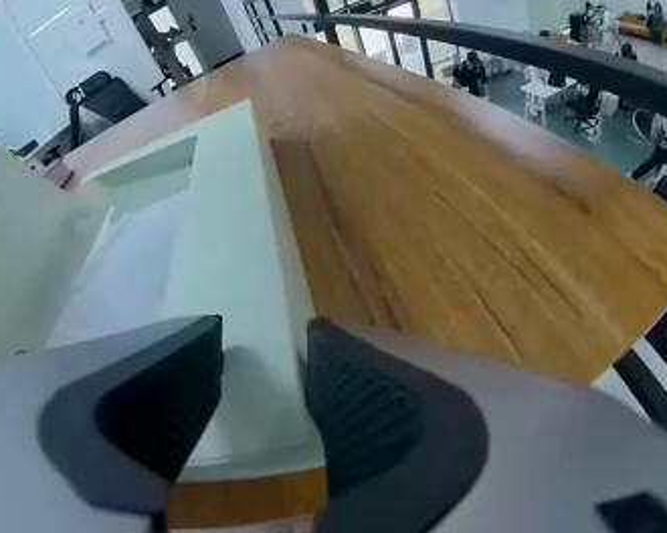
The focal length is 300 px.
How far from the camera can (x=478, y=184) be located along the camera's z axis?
200 millimetres

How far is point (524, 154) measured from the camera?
0.652 ft

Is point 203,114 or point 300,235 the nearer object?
point 300,235

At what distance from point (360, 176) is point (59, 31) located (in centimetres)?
337.3

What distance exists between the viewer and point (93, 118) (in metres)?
2.182

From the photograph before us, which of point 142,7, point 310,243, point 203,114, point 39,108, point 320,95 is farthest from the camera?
point 142,7

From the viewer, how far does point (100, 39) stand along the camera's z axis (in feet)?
5.539

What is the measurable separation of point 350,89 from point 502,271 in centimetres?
29.9

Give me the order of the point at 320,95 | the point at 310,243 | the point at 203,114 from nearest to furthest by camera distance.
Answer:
the point at 310,243
the point at 320,95
the point at 203,114

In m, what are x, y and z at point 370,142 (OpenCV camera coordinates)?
(0.038, -0.111, 0.266)

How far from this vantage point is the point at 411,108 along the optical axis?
27.7cm

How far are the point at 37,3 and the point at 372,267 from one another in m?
3.558

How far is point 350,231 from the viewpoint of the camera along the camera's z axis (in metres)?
0.213

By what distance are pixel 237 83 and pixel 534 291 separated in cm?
62.8

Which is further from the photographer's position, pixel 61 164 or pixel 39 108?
pixel 39 108

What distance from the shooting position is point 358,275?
192 mm

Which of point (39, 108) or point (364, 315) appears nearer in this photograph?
point (364, 315)

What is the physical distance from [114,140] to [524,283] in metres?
0.870

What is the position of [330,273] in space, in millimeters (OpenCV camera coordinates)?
(-2, 5, 199)

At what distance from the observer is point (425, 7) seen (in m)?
5.128

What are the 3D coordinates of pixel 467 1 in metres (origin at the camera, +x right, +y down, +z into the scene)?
(3.232, -5.274, 4.756)

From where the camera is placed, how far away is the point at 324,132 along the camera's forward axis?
0.303m

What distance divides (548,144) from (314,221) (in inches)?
7.25
